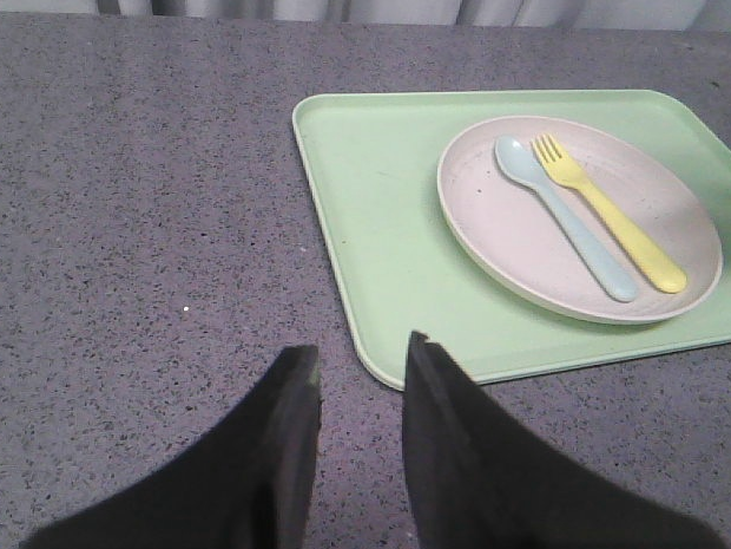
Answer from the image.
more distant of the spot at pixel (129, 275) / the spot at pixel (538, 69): the spot at pixel (538, 69)
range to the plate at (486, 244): 39.7 centimeters
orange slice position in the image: not in view
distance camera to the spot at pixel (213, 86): 46.9 centimeters
